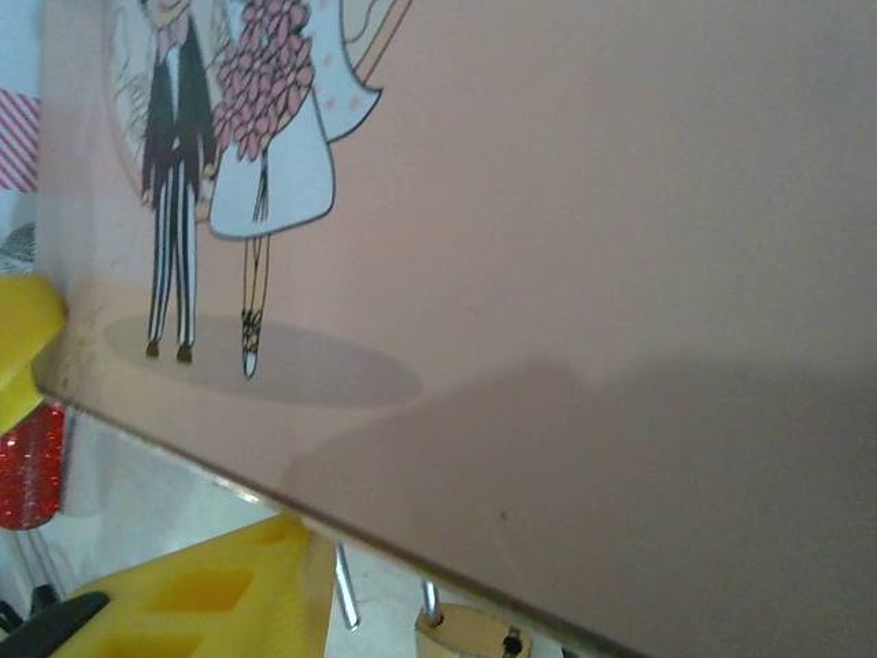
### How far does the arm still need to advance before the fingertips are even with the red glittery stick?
around 24.6 centimeters

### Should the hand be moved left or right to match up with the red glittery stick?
left

